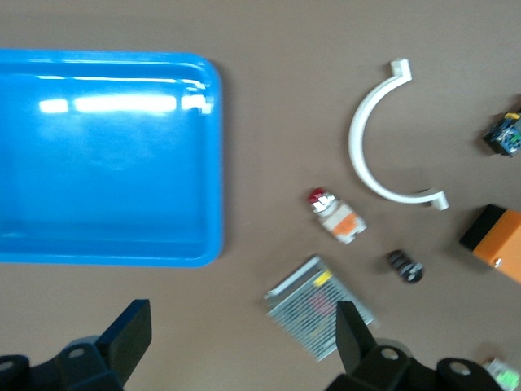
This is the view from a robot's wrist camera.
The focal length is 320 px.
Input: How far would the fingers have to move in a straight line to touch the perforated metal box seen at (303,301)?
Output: 279 mm
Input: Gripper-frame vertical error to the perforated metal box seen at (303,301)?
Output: down: 99 mm
